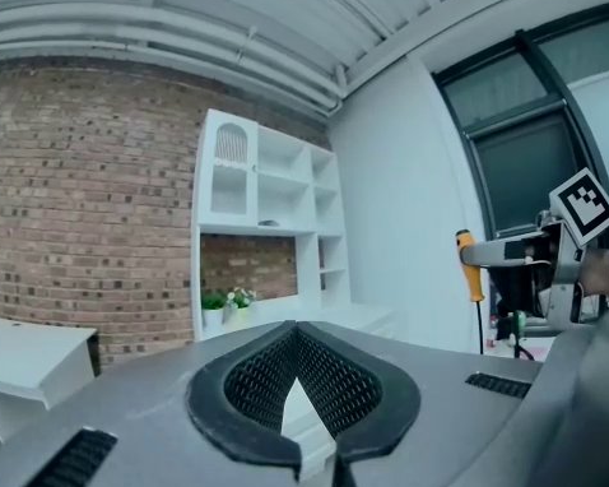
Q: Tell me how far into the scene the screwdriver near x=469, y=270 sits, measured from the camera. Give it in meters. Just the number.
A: 0.21
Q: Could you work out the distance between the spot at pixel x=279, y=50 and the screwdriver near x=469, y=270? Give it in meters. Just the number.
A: 2.10
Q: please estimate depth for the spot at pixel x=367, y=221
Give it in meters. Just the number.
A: 1.57
